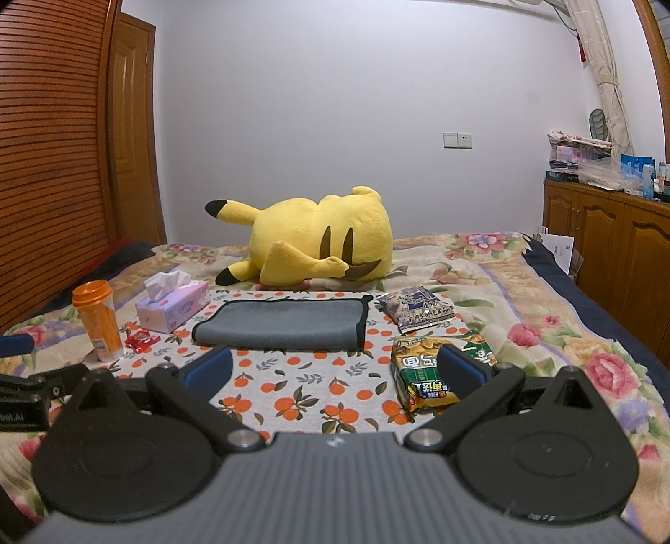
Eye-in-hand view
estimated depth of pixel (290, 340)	19.2in.
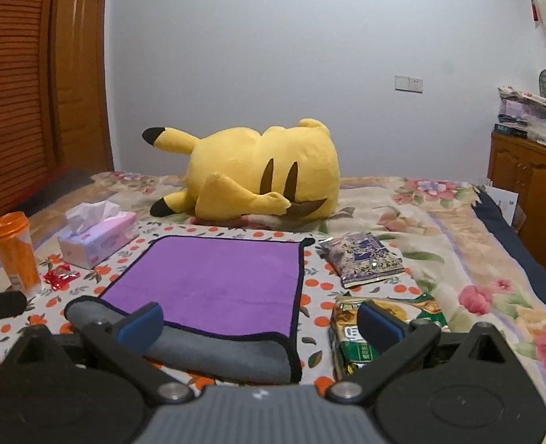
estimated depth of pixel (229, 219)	26.9in.
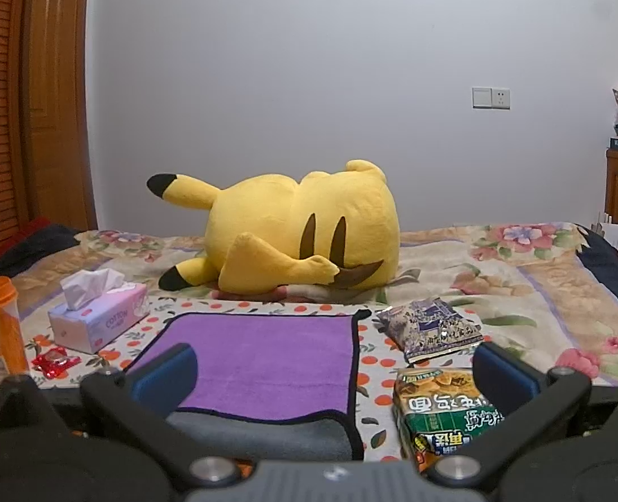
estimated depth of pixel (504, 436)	2.4in.
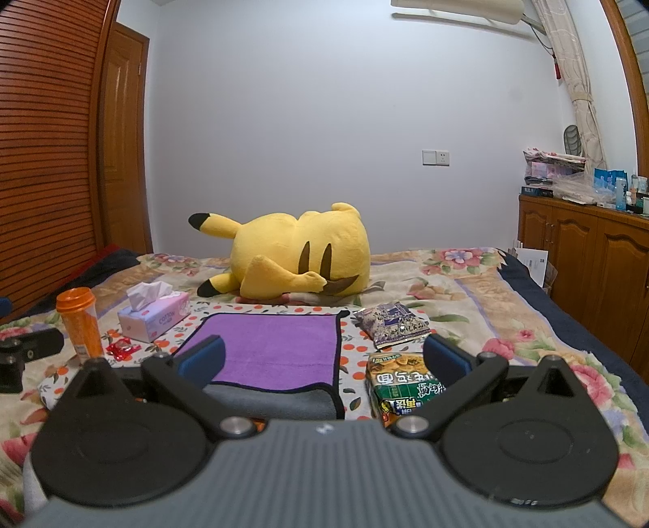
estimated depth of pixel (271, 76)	63.4in.
